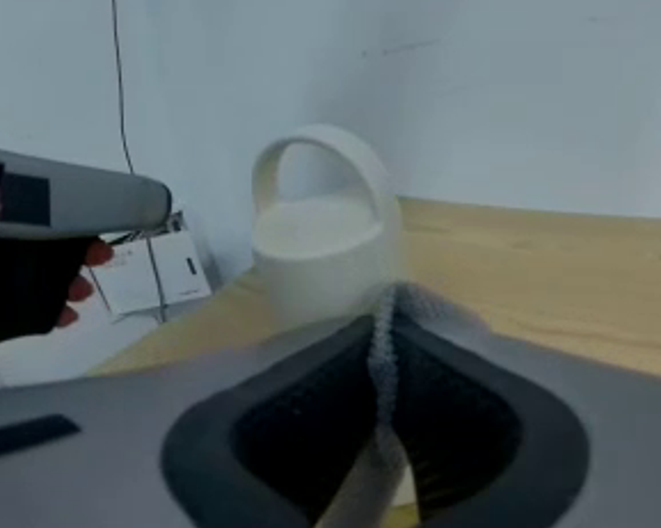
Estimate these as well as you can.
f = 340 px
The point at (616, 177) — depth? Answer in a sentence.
The estimated depth of the point at (616, 177) from the camera is 12.2 in.
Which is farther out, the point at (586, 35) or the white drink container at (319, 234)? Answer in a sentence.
Looking at the point at (586, 35) and the white drink container at (319, 234), the one further back is the point at (586, 35).
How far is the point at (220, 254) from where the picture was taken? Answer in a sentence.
In this image, the depth of the point at (220, 254) is roughly 45.7 in.
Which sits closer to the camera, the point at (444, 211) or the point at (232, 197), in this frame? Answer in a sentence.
For the point at (444, 211) versus the point at (232, 197), closer to the camera is the point at (444, 211).
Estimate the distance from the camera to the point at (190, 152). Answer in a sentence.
Looking through the camera, the point at (190, 152) is about 38.4 in away.
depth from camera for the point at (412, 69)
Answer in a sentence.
The point at (412, 69) is at a depth of 16.2 in.
